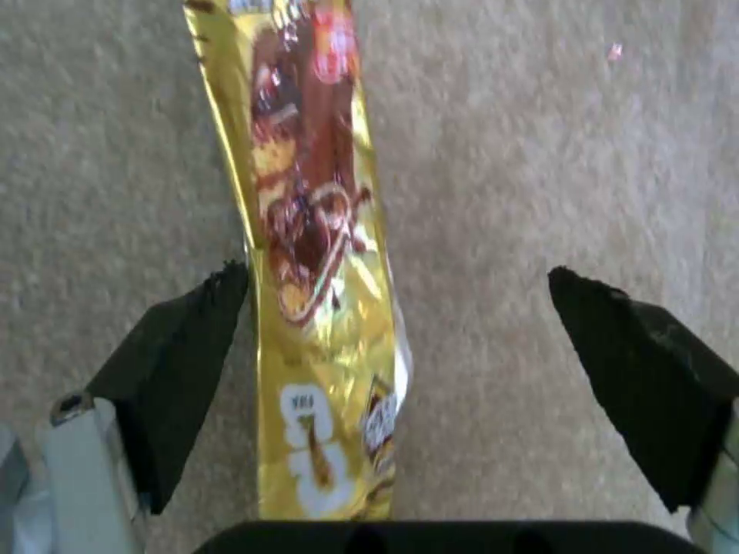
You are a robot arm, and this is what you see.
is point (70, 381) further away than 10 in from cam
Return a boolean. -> False
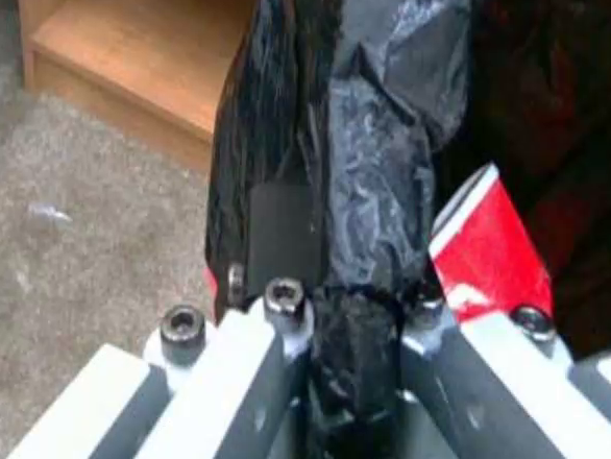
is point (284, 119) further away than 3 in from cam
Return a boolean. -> True
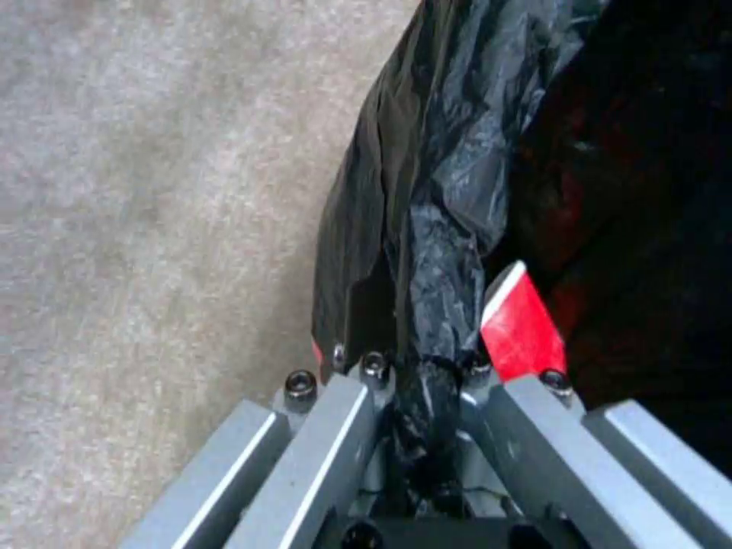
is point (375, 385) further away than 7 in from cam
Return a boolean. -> False
